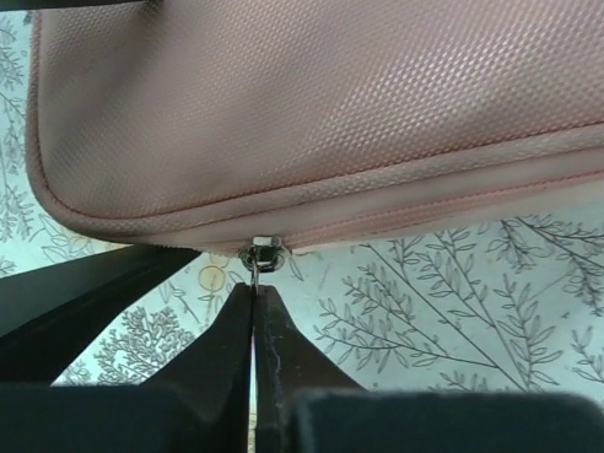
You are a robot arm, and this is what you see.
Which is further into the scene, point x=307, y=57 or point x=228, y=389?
Point x=307, y=57
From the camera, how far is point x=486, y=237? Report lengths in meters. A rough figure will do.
0.20 m
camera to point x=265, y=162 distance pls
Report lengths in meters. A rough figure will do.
0.12 m
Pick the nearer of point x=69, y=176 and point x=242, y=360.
Point x=242, y=360
